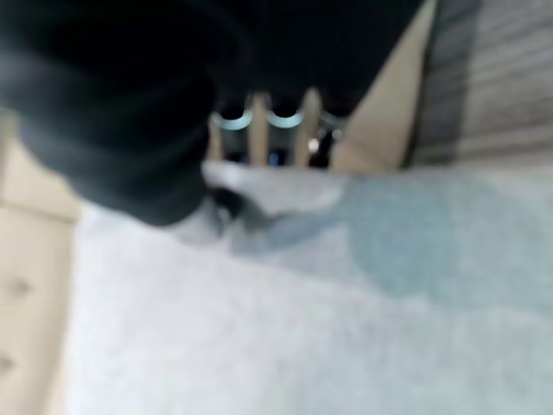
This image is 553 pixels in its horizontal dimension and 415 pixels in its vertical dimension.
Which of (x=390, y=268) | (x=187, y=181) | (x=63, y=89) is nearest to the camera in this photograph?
(x=63, y=89)

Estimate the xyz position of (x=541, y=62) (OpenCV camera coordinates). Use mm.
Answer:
(153, -87, 146)

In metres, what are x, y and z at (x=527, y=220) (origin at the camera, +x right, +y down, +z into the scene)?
(0.076, 0.000, 0.079)

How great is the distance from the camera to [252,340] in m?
0.086

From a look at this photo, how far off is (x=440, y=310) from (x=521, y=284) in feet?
0.073

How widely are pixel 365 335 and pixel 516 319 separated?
3.8cm

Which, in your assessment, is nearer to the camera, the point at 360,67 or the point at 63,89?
the point at 63,89

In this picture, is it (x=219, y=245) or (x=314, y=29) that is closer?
(x=314, y=29)

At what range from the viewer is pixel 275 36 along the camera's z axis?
2.53 inches

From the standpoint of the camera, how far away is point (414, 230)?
8.6cm

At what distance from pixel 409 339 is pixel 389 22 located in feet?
0.265

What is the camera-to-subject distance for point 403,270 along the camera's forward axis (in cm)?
8.2

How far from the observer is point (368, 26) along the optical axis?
6.5 centimetres

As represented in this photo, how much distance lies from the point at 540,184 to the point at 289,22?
0.279 ft

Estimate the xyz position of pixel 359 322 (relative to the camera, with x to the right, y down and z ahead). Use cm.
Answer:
(2.8, 3.0, 8.1)

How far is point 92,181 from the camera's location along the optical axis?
5.2 cm

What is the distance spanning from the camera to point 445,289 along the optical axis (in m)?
0.078

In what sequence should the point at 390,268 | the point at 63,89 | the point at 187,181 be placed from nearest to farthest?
the point at 63,89 → the point at 187,181 → the point at 390,268

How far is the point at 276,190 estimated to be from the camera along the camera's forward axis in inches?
4.01

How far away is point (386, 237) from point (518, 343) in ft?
0.134

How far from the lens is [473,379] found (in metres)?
0.069
